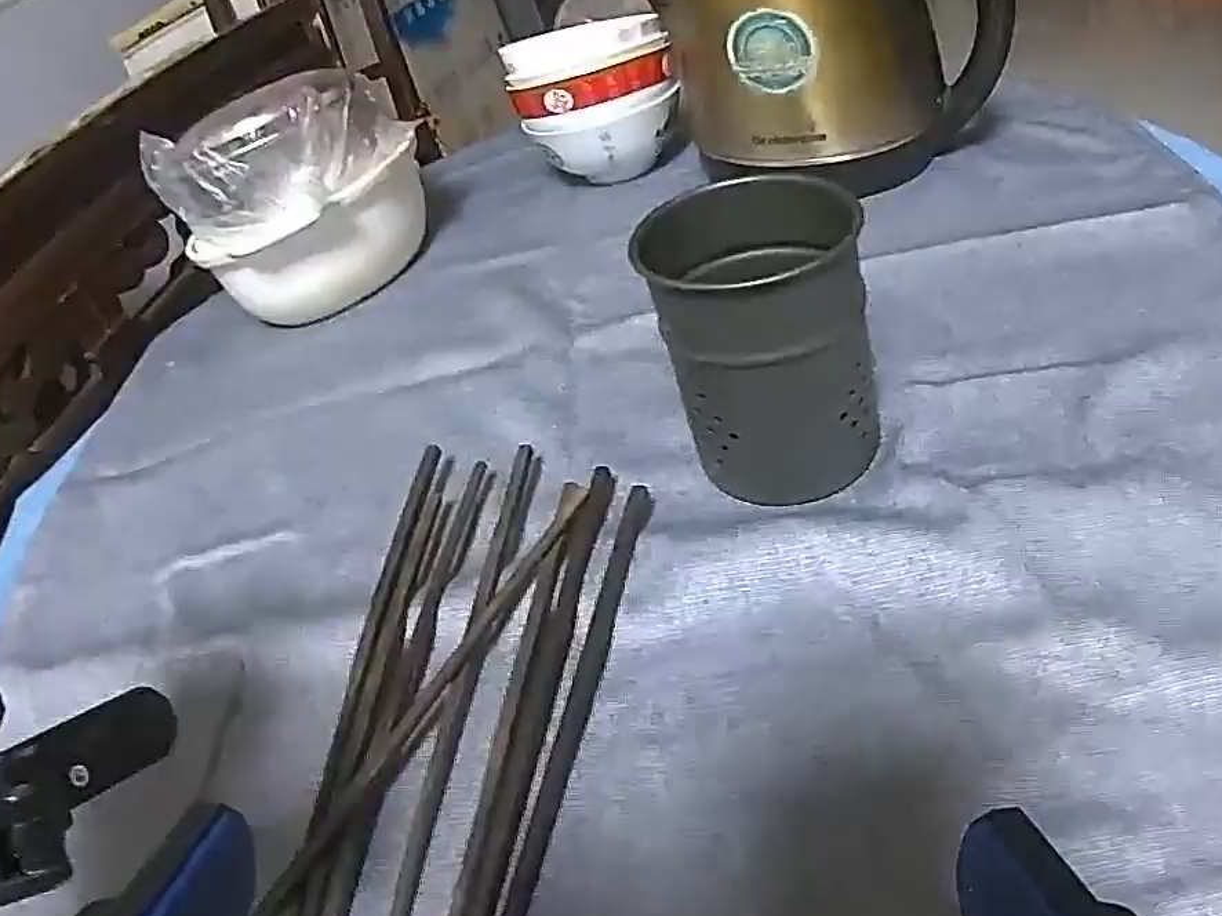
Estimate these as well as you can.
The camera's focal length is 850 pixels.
> which way does the bronze kettle move in the image to get to the grey cloth at x=1155, y=575, up or down?
down
> Relative to the grey cloth at x=1155, y=575, is the bronze kettle on the left or the right in the image?
left
> Along the camera's axes, how far is it from the grey metal utensil holder at x=788, y=357 to the grey cloth at x=1155, y=575 in each of left/right, up/down and forward/back? I need it in mm. Use signs: + is right and down and forward.
[+127, +71, -22]
> If the gripper picked up the bronze kettle, would it bring it closer to the camera or farther from the camera to place it at the grey metal utensil holder at x=788, y=357?
closer
> If the gripper fingers can only open to 100 mm, is the grey metal utensil holder at x=788, y=357 too wide to fit between them?
no
